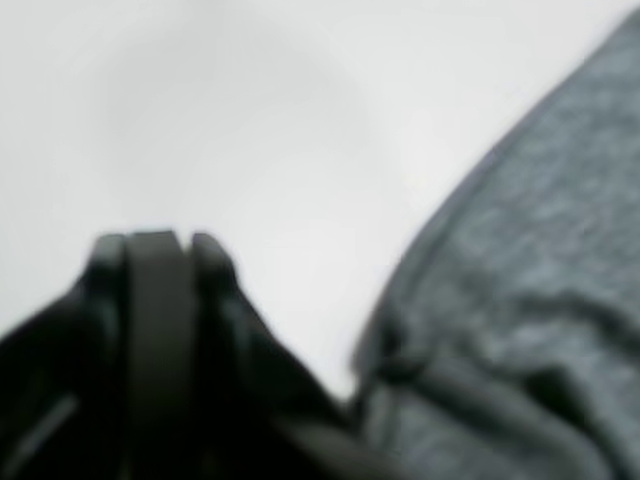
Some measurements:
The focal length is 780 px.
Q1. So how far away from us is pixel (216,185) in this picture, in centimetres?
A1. About 25.1 centimetres.

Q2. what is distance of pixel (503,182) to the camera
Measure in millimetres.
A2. About 305 millimetres.

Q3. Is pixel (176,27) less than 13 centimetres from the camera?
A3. No.

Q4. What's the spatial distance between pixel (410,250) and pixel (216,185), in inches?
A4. About 2.8 inches.

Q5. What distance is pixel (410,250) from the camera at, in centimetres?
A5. About 27.7 centimetres.

